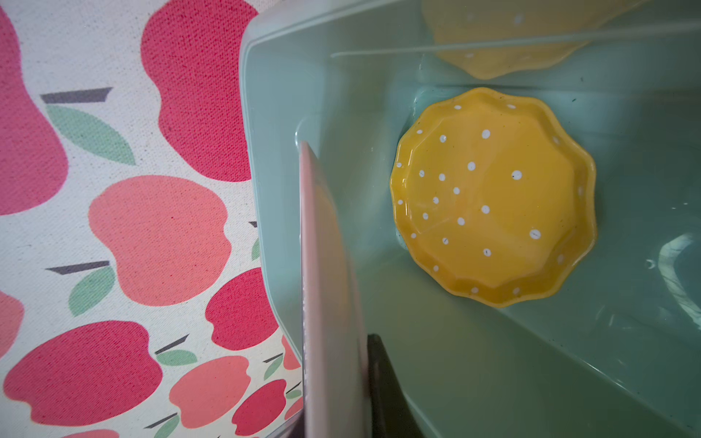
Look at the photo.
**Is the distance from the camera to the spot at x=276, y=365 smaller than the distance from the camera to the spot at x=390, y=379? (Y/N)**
N.

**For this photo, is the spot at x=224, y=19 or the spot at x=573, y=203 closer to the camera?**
spot at x=573, y=203

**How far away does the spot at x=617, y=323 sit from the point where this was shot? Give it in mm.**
191

